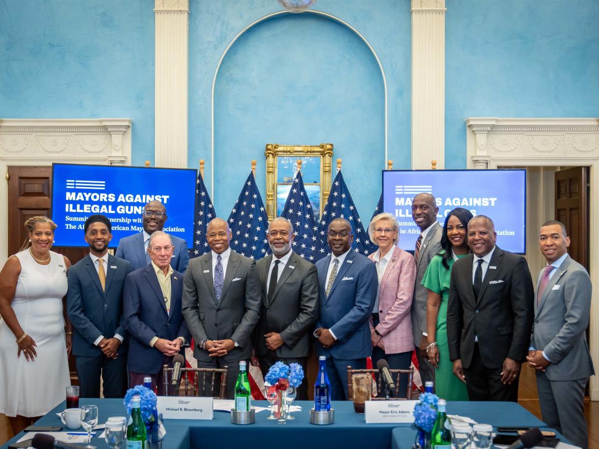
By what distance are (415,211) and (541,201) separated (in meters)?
6.43

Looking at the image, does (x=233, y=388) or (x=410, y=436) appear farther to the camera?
(x=233, y=388)

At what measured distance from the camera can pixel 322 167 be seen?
23.6 ft

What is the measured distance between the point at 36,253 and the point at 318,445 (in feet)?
8.40

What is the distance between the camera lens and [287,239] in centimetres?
455

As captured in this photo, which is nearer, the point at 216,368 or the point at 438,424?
the point at 438,424

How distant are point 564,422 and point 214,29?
207 inches

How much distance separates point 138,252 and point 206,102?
256cm

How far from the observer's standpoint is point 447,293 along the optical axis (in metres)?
4.38

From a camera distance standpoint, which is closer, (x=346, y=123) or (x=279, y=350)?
(x=279, y=350)

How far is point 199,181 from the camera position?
6.87 m

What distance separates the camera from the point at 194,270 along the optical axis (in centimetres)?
450

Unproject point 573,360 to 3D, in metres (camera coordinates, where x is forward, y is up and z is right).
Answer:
(3.95, -0.81, 1.63)

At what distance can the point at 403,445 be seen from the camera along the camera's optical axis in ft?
8.88

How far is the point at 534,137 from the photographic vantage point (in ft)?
23.2

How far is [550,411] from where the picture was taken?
4.06 meters

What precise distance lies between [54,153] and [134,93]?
1070mm

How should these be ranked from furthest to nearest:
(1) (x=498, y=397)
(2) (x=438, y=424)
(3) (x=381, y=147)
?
(3) (x=381, y=147)
(1) (x=498, y=397)
(2) (x=438, y=424)

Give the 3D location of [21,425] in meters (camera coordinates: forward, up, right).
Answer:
(4.62, -1.40, -1.94)

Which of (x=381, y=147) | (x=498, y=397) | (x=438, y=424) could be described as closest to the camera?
(x=438, y=424)

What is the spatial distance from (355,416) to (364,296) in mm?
1367

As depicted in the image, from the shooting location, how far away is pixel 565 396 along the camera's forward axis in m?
3.96

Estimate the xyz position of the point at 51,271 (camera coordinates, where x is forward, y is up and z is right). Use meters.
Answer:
(4.56, -0.32, -1.70)
